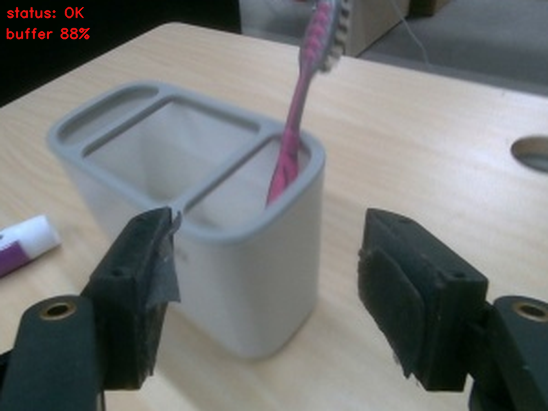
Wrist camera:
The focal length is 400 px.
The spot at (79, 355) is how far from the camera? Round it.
5 cm
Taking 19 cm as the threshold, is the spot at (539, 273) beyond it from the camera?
yes
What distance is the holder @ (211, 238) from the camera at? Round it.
15 cm
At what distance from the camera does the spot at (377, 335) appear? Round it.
24 cm
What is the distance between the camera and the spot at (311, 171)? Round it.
17 cm
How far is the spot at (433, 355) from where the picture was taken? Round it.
7 cm
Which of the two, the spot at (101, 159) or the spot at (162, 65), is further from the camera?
the spot at (162, 65)
